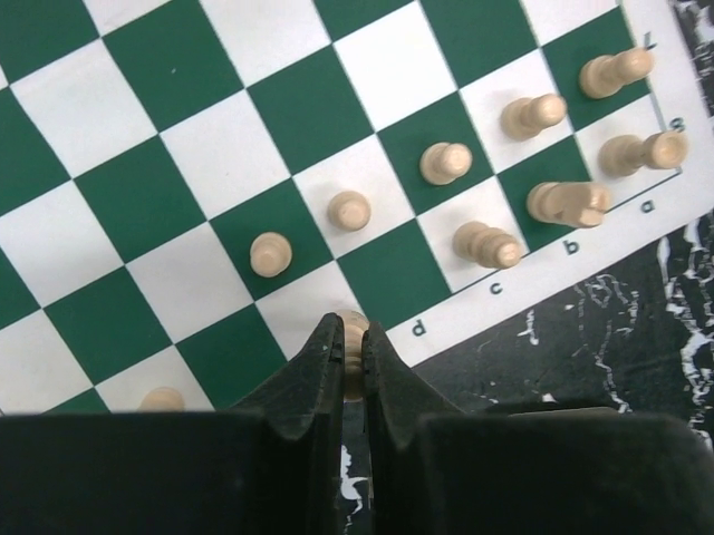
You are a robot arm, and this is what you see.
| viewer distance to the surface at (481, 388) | 21.3 centimeters |
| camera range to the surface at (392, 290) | 20.1 centimeters |
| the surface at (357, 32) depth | 18.3 centimeters |
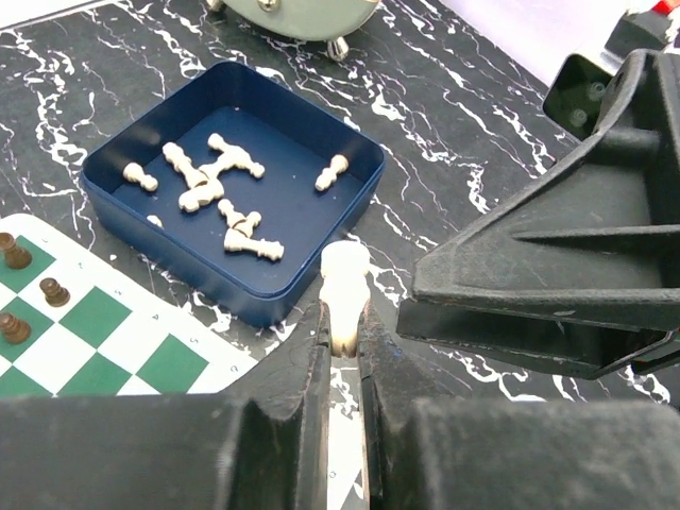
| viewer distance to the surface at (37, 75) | 44.8 centimeters |
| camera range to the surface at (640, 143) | 14.8 centimeters |
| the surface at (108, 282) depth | 35.6 centimeters |
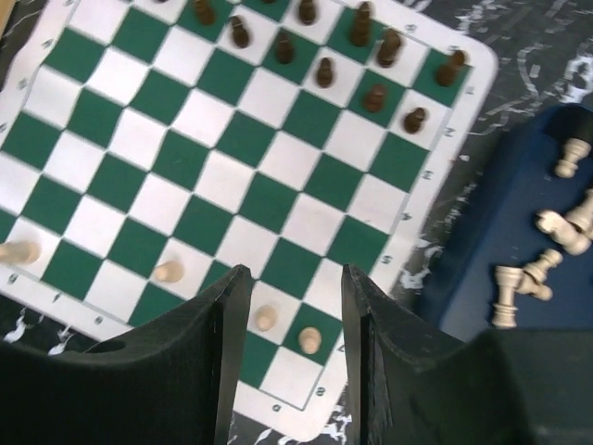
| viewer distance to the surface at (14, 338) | 31.1 centimeters |
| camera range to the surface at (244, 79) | 31.1 centimeters |
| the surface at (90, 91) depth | 31.5 centimeters |
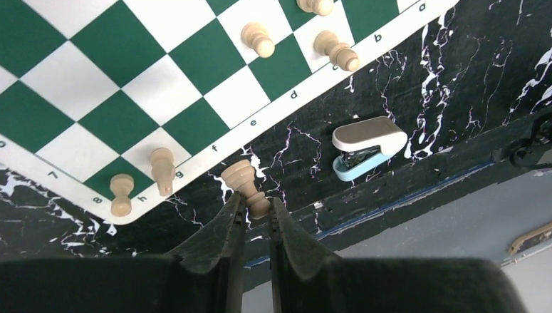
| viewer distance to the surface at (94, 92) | 18.3 centimeters |
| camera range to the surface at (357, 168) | 28.6 centimeters |
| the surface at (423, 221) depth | 45.9 centimeters |
